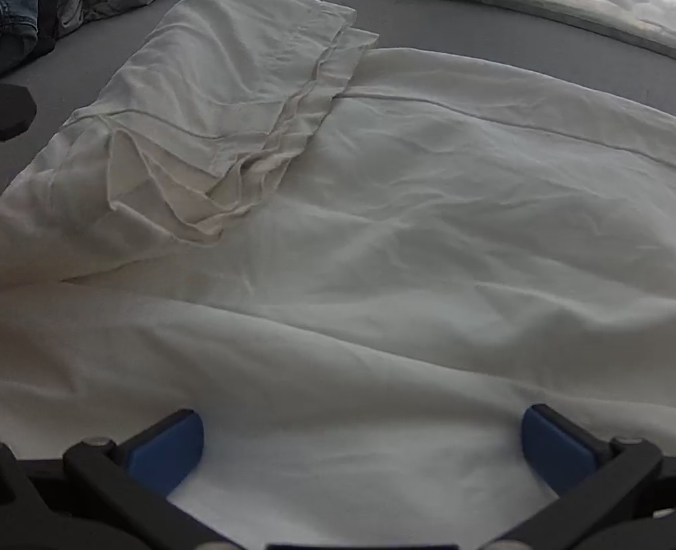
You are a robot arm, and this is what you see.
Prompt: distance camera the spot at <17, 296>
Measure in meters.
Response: Approximately 0.168 m

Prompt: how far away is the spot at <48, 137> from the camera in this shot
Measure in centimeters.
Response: Approximately 33.2 cm

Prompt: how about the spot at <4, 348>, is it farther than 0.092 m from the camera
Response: Yes

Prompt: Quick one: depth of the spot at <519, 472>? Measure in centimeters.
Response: Approximately 11.8 cm

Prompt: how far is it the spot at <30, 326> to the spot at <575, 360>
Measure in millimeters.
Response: Approximately 193 mm

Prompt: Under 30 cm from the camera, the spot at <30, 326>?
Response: Yes

